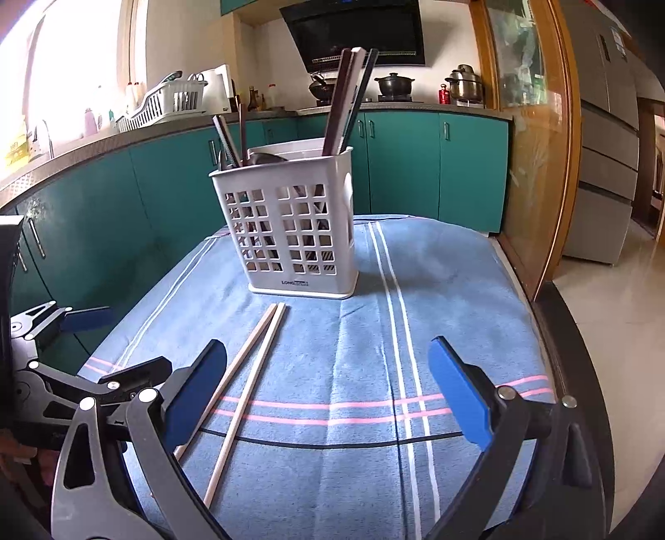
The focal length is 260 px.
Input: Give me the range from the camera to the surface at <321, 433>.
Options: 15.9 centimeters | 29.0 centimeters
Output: 15.9 centimeters
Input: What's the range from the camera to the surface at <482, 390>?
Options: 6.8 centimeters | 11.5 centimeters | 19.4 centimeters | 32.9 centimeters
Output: 6.8 centimeters
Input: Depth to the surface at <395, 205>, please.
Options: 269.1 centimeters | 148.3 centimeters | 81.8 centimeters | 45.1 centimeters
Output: 148.3 centimeters
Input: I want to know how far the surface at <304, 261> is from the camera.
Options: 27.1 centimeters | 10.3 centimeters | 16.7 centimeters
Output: 27.1 centimeters
